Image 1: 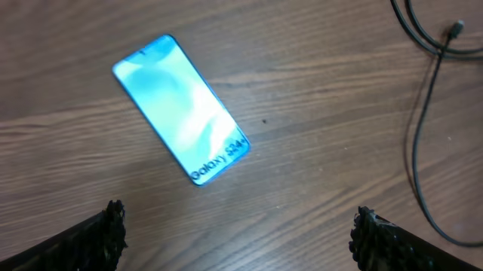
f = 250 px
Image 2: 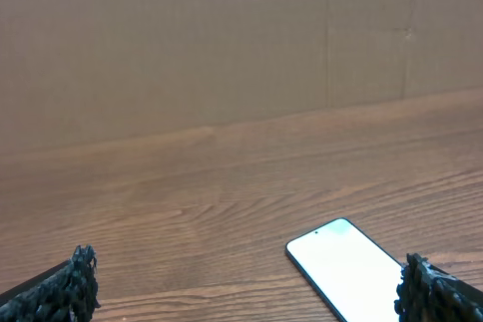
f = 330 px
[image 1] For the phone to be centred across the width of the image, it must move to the right.
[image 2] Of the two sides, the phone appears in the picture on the right.
